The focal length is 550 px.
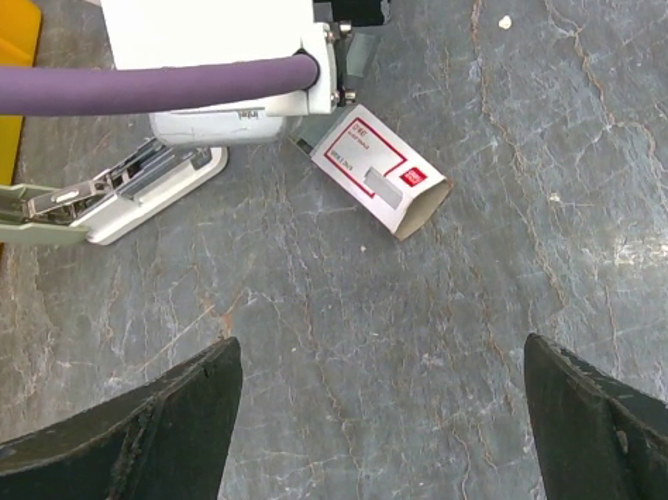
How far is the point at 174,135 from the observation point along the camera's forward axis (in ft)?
0.55

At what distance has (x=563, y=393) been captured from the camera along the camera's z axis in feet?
0.36

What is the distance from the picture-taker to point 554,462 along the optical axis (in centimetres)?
11.4

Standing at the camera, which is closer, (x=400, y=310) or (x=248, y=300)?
(x=400, y=310)

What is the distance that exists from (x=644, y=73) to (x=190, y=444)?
24.8 cm

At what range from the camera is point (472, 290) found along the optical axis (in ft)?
0.83

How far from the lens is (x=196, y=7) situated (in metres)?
0.15

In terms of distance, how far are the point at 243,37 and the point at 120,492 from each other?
111 mm

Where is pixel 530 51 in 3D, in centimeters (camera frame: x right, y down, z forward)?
(9.8, -9.9, 27.1)

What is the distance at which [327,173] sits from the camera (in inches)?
11.96

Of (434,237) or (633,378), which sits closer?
(633,378)

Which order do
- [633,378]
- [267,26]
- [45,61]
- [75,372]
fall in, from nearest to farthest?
[267,26] < [633,378] < [75,372] < [45,61]

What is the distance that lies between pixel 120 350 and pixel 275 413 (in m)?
0.11

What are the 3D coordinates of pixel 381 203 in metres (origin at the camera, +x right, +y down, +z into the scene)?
(0.023, -0.022, 0.266)

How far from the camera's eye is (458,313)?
25.5 cm

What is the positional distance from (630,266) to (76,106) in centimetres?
21.8

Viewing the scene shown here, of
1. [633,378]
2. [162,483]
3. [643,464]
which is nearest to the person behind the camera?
[643,464]

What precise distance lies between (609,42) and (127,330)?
0.993ft

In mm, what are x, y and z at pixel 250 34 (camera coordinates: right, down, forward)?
(-21, -55, 147)

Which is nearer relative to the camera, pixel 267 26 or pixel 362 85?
pixel 267 26

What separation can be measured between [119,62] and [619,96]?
21.1 cm

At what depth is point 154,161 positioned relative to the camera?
32.4 centimetres

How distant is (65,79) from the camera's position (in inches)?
3.62
